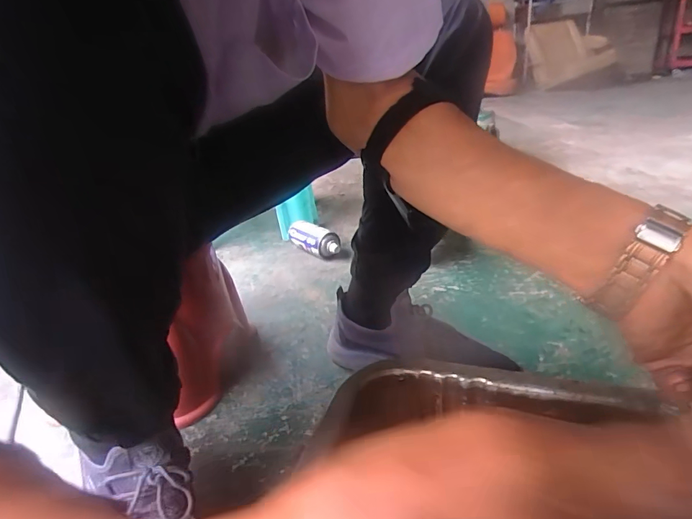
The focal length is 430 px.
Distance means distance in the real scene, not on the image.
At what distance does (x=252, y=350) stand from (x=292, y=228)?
1.318ft

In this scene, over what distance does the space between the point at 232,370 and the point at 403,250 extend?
32.0 cm

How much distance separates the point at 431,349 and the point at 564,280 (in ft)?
1.00

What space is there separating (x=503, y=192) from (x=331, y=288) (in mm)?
626

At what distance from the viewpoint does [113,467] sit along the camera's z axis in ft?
1.14

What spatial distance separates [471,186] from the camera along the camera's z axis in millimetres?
275

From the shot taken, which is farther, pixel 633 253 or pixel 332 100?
pixel 332 100

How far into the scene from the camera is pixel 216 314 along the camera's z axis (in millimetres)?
619

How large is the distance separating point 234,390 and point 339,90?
437 millimetres

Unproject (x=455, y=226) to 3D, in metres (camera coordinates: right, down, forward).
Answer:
(0.077, -0.023, 0.298)

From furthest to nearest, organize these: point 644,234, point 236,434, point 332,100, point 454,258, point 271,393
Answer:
point 454,258
point 271,393
point 236,434
point 332,100
point 644,234

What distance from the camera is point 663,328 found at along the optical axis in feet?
0.77

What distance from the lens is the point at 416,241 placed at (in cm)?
56.5

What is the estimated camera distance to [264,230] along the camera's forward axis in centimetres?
112.8

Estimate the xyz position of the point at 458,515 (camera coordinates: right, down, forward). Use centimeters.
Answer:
(1.9, 4.4, 7.3)

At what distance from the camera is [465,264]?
87.5 centimetres

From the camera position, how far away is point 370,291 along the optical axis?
1.843ft

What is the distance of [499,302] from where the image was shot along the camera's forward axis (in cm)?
74.5

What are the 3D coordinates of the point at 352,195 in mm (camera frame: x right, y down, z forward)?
(24, -228, 1526)

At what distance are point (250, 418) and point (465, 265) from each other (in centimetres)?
52.8

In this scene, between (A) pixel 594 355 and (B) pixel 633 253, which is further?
(A) pixel 594 355

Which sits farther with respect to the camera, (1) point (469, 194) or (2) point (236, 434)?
(2) point (236, 434)

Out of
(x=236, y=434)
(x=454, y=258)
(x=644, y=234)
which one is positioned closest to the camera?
(x=644, y=234)
